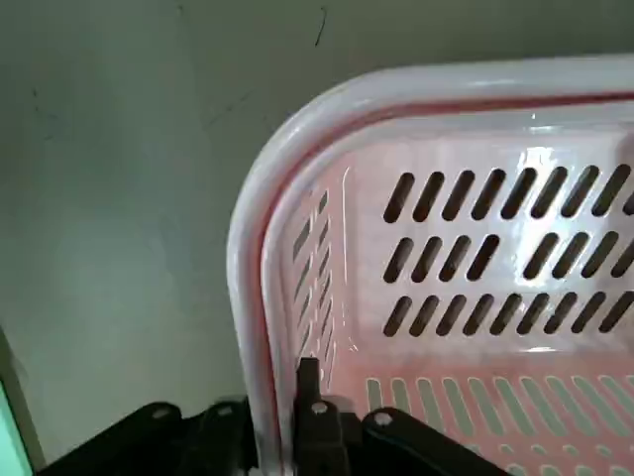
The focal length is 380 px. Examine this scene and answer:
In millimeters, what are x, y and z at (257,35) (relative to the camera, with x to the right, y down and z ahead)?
(-36, -119, 222)

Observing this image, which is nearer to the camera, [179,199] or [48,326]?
[179,199]

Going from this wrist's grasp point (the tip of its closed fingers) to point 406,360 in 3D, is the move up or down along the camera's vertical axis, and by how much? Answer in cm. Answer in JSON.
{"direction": "down", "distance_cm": 2.8}

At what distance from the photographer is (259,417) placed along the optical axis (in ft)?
0.34

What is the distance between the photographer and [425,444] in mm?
93

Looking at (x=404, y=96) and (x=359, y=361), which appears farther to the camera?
(x=359, y=361)

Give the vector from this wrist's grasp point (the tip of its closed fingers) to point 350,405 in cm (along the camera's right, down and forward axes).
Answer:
(2.4, 2.8, 3.5)

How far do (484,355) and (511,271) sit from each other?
2.43 inches

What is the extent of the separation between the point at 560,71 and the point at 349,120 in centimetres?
4.3

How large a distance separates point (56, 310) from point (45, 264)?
40 millimetres

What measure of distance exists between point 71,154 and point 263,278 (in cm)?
23.0

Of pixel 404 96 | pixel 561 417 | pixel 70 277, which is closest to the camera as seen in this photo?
pixel 404 96

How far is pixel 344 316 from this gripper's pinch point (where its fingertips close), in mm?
107

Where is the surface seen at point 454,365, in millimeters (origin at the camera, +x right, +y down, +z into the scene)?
(91, 84, 257)

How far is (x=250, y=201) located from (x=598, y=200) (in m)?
0.23

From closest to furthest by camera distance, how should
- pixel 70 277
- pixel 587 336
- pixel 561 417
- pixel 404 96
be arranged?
pixel 404 96
pixel 561 417
pixel 587 336
pixel 70 277

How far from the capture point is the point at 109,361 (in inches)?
12.43

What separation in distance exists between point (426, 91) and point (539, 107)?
2.4 cm

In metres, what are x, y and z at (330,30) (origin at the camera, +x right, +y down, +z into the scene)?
(0.007, -0.119, 0.217)

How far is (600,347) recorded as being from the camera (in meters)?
0.26

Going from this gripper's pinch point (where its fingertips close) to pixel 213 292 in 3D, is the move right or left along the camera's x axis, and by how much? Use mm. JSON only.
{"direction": "left", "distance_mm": 69}

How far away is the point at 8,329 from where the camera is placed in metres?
0.32

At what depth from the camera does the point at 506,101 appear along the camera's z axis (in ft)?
0.27

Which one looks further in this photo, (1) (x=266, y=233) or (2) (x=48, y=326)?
(2) (x=48, y=326)

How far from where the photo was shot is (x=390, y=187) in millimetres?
233

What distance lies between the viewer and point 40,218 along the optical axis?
279 mm

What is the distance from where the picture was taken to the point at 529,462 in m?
0.19
